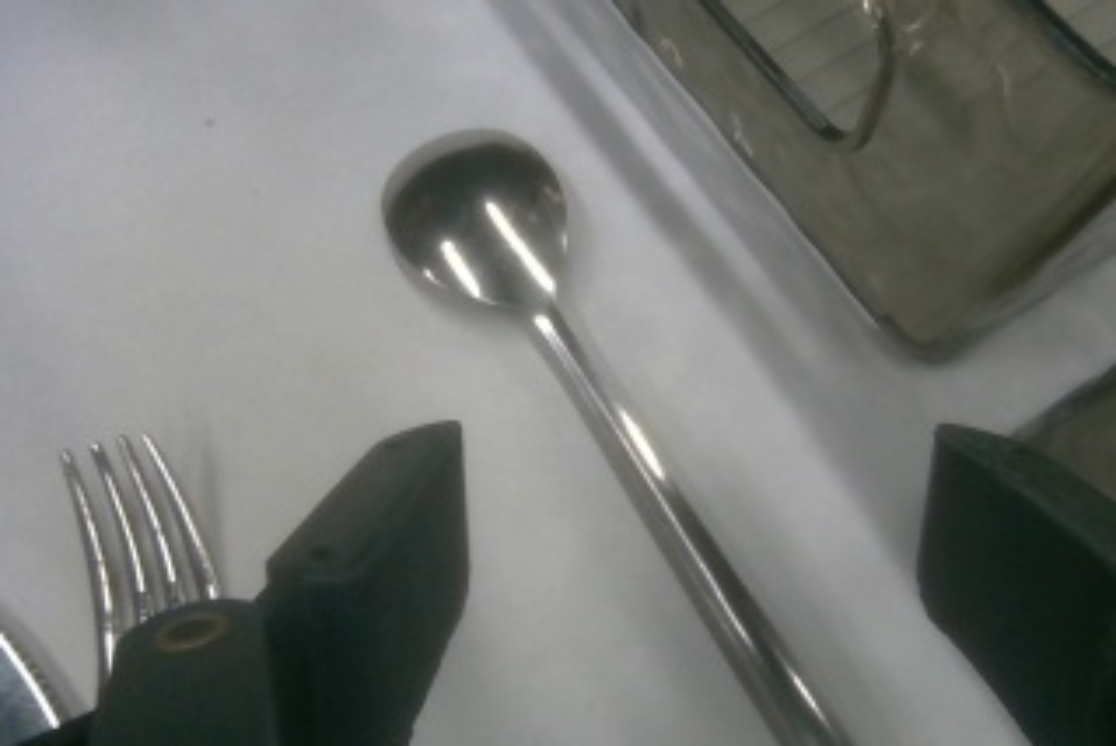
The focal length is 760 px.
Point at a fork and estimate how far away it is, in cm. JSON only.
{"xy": [148, 576], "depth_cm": 14.4}
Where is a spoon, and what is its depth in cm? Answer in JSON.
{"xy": [474, 194], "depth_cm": 16.7}
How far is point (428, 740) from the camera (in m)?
0.14
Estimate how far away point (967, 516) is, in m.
0.09
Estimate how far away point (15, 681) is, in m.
0.14
